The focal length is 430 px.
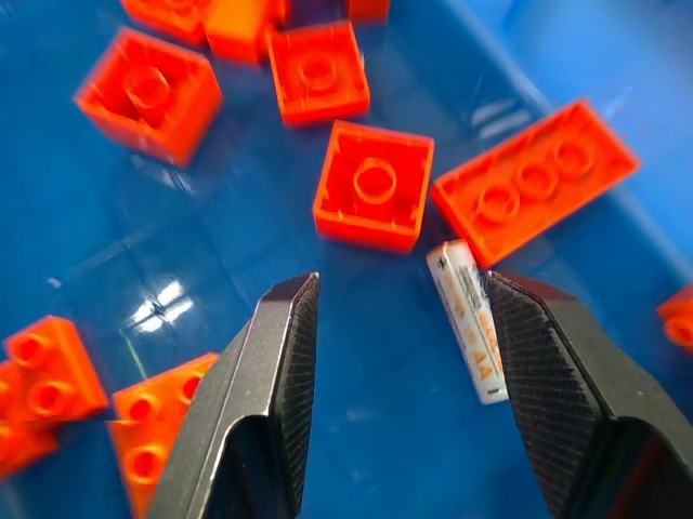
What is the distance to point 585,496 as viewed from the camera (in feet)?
0.217

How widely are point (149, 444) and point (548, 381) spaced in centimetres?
10.3

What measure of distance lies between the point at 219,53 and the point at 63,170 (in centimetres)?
7.5

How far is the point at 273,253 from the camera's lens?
0.150 m

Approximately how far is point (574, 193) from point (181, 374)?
134mm

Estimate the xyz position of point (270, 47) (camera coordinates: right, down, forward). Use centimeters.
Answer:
(-2.7, -8.0, 16.0)

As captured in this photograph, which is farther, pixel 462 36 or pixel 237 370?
pixel 462 36

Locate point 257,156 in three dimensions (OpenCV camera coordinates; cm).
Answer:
(-3.2, -3.9, 16.1)

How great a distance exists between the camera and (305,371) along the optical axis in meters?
0.082

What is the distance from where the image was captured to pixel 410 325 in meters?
0.141

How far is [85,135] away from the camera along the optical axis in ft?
0.532

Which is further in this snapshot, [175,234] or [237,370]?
[175,234]

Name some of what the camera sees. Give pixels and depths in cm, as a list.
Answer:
- orange studded brick (373, 186): 14.3 cm

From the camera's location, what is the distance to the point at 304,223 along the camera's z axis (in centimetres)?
15.3

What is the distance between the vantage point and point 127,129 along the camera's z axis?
143 millimetres

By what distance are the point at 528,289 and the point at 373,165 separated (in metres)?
0.071

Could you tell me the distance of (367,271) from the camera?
0.146m

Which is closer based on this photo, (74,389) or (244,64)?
(74,389)
